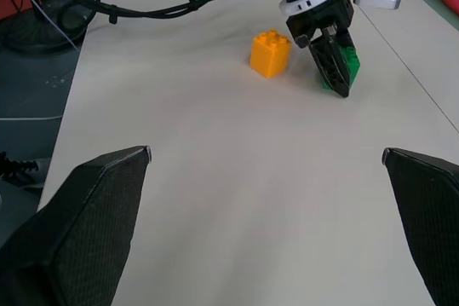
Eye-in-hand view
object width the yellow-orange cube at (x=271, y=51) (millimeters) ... 40
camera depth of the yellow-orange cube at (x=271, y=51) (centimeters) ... 35
